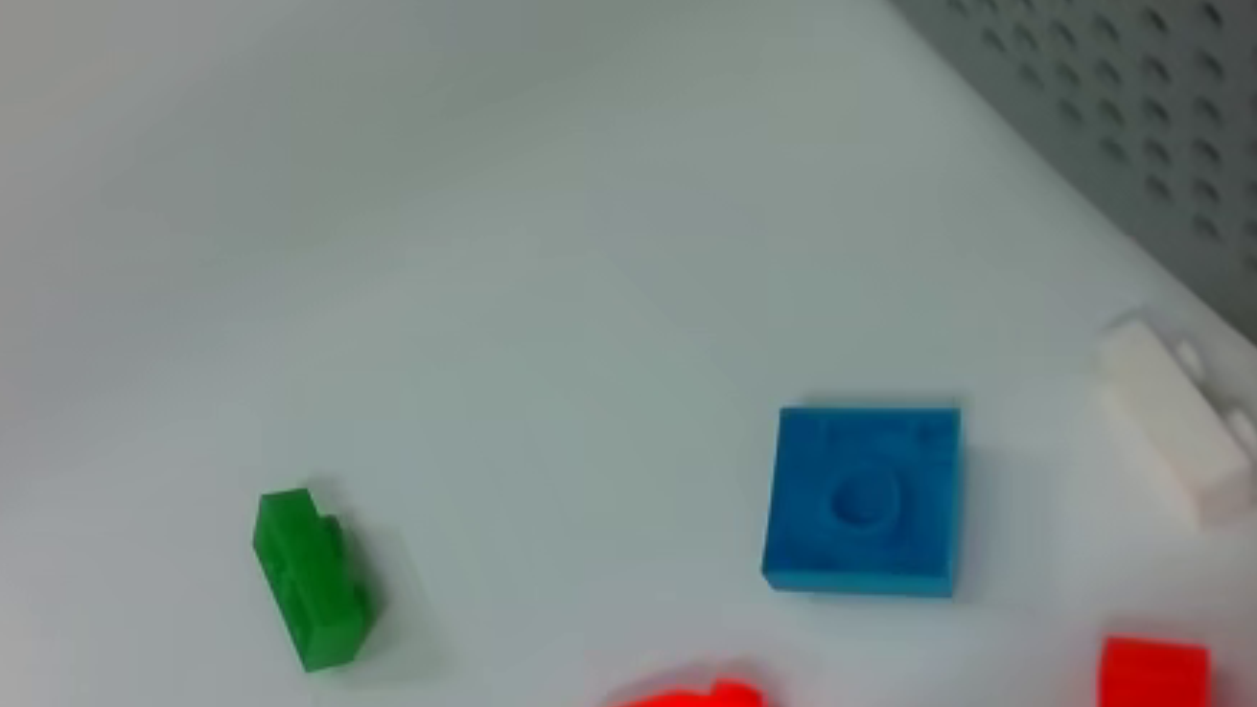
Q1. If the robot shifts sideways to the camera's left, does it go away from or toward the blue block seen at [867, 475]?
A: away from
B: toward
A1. A

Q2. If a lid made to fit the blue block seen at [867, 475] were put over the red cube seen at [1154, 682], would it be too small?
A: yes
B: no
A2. B

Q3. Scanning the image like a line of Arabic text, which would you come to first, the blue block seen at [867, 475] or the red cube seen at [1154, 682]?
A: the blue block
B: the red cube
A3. B

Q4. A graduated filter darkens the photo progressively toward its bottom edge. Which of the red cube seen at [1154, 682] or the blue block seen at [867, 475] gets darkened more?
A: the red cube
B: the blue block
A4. A

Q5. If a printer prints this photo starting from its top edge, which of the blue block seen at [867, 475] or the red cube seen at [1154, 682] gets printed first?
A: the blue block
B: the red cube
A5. A

